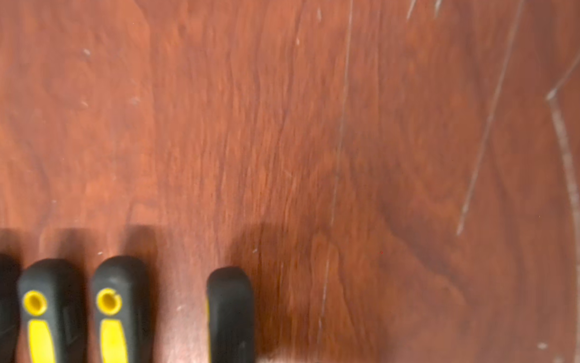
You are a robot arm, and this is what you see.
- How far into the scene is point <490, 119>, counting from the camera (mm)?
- 97 millimetres
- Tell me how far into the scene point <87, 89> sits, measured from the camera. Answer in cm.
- 10.6 centimetres
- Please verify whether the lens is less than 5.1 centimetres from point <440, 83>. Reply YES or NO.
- NO
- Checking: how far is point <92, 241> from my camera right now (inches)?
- 4.3 inches
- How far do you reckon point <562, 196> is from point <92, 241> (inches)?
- 5.9 inches
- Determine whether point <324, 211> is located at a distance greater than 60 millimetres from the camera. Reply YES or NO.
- YES
